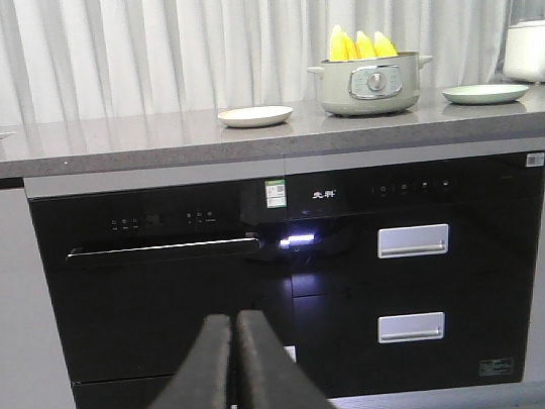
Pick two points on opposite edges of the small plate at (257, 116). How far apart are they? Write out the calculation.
Physical size ~ 18.6 cm
Endpoints: (218, 116), (289, 116)
Size in the image = 289 - 218 = 71 px
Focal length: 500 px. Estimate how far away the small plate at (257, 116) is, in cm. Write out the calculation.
Depth = focal length * physical size / size in the image = 500 * 18.6 / 71 = 131.0 cm
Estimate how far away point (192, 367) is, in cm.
9.2
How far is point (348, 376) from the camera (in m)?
1.325
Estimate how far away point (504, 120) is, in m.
1.078
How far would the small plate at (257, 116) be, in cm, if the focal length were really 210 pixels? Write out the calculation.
Depth = focal length * physical size / size in the image = 210 * 18.6 / 71 = 55.0 cm
